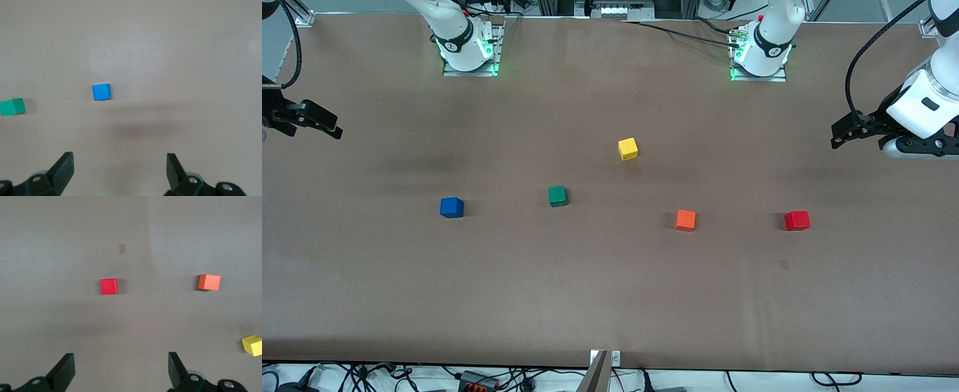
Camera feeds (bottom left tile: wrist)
Which way, and how far, should the hand shift sideways to be centered on the orange cube at (209, 282)?
(1) 25.8 cm left
(2) 25.8 cm right
=> 2
Work out how far the gripper fingertips are from the red block at (108, 286).
(1) 19.5 cm
(2) 10.1 cm
(3) 72.0 cm
(4) 37.4 cm
=> 4
What's the approach distance from the fingertips to the orange cube at (209, 282)?
(1) 18.6 cm
(2) 35.2 cm
=> 2
by how far is the orange cube at (209, 282) above or below the gripper axis in the wrist cam image
(1) 7.5 cm up
(2) 7.5 cm down
=> 1
